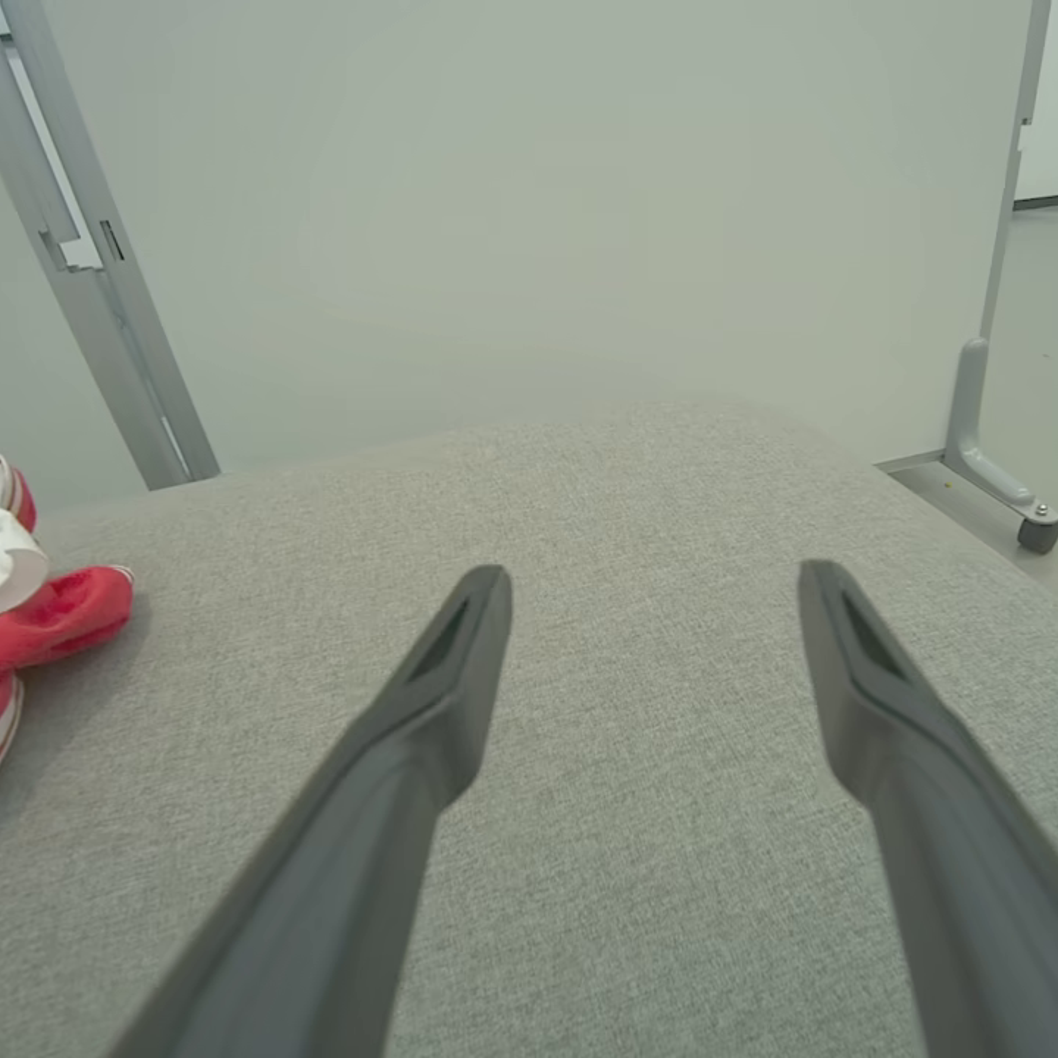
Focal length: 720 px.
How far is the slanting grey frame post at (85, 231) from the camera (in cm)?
63.4
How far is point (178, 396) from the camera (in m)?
0.735
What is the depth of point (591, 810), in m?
0.236
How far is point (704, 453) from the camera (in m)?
0.456
